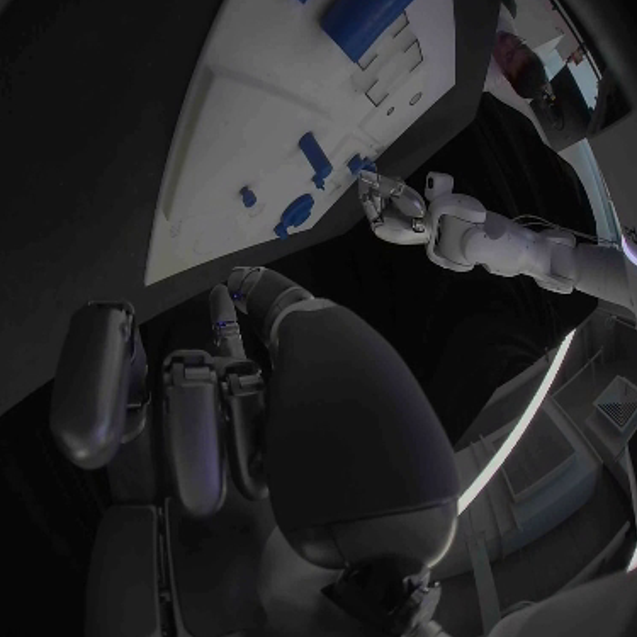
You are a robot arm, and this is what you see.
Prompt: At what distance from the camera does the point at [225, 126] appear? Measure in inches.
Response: 5in.

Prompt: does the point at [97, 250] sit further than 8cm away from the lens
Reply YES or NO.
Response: YES.

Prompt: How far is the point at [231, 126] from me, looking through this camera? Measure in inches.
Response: 5in.

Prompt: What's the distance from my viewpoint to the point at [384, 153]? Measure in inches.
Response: 16in.

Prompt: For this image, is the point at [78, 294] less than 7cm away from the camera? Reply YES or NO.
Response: NO.

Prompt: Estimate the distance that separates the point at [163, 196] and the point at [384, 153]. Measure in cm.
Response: 41cm.

